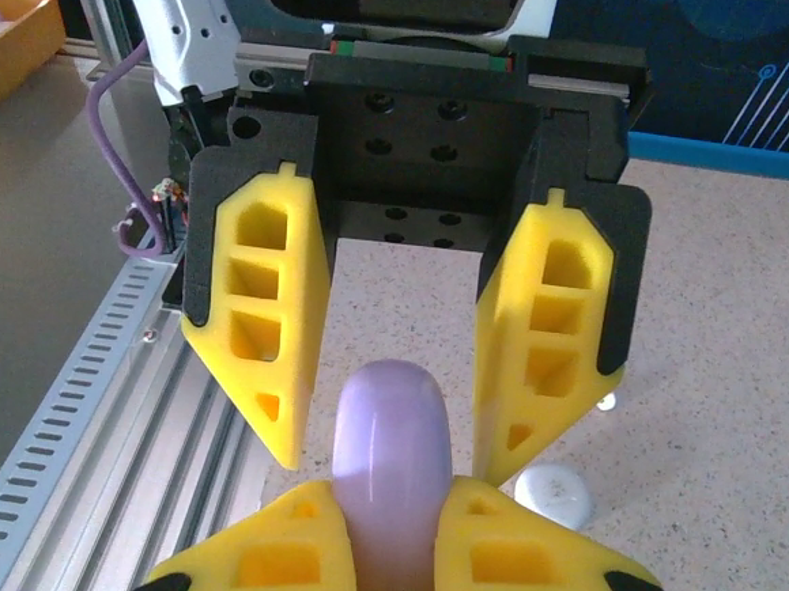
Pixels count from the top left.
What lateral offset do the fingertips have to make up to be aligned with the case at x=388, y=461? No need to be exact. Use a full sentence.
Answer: Compared with the fingertips, the case at x=388, y=461 sits off to the side by 1 mm left.
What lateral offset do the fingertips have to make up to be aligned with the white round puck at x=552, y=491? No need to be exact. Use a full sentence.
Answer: Compared with the fingertips, the white round puck at x=552, y=491 sits off to the side by 106 mm right.
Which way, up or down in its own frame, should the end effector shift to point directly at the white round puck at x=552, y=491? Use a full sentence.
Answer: For pointing at the white round puck at x=552, y=491, the required vertical shift in the gripper's frame is down.
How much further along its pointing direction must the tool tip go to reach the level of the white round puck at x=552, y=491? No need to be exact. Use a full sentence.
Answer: Ignoring sideways offset, the white round puck at x=552, y=491 is ahead of the fingertips along the approach axis by 193 mm.
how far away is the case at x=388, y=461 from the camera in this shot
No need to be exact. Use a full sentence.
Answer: From where the picture was taken, the case at x=388, y=461 is about 81 mm away.
